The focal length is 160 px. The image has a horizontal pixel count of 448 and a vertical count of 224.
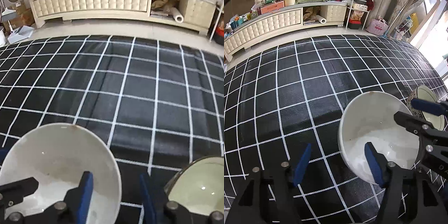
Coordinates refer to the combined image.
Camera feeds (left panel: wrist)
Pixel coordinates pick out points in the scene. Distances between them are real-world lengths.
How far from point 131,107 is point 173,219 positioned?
15.0cm

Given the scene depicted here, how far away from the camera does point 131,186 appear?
14.4 cm

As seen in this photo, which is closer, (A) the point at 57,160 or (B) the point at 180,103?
(A) the point at 57,160

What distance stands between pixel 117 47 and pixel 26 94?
0.181m

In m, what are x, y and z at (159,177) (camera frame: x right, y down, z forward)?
(0.050, 0.068, 0.147)

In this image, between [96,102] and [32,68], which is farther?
[32,68]

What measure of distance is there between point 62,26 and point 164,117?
4.710 feet

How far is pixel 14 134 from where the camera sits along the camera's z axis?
0.601 ft

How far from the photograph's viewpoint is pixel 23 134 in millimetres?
183

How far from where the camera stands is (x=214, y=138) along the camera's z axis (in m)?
0.170

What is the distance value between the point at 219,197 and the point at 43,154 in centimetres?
18.1

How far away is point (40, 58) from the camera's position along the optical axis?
0.276m

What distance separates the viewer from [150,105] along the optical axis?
20.0 cm

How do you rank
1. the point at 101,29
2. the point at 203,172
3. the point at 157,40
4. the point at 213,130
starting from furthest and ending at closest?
1. the point at 101,29
2. the point at 157,40
3. the point at 213,130
4. the point at 203,172

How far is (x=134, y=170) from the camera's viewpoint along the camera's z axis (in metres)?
0.153

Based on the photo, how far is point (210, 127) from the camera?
0.585 ft

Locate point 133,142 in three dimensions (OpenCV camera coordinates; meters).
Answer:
(0.024, 0.034, 0.171)
